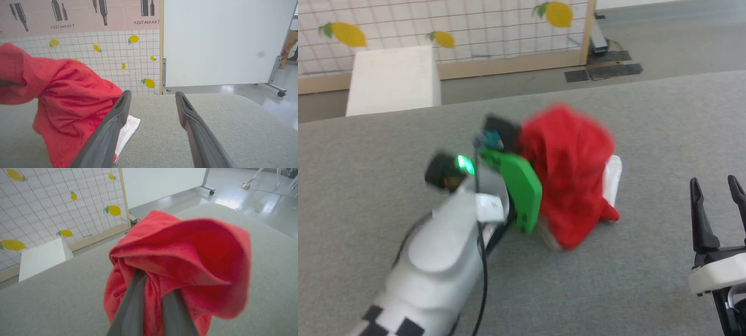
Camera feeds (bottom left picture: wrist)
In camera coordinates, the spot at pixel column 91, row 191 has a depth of 65.2 cm.
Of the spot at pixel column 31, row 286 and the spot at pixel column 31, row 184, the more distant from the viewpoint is the spot at pixel column 31, row 184.
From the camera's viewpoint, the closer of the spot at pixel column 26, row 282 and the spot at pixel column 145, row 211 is the spot at pixel column 26, row 282.
